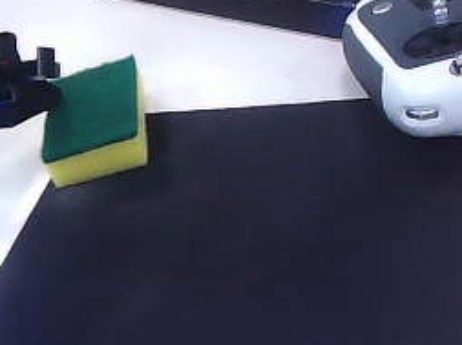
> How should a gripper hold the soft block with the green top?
Close gently on two opposite sides so it doesn't get squashed too much.
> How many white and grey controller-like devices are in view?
Just one
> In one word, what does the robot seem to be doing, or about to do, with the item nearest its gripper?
Grasping
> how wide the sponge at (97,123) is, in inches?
That'd be about 2.9 in.
